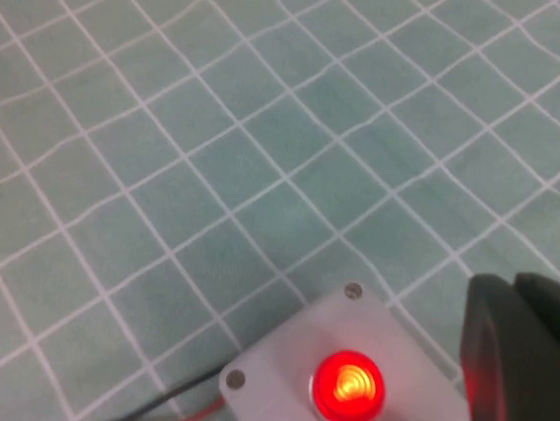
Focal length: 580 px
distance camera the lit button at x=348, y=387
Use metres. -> Estimated at 0.214 metres.
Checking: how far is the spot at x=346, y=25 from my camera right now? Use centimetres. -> Somewhere near 40.7 centimetres.
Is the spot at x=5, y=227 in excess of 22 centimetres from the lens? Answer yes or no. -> yes
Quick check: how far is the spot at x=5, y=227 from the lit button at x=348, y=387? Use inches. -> They're about 8.7 inches apart.
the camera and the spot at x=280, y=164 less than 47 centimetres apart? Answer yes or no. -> yes
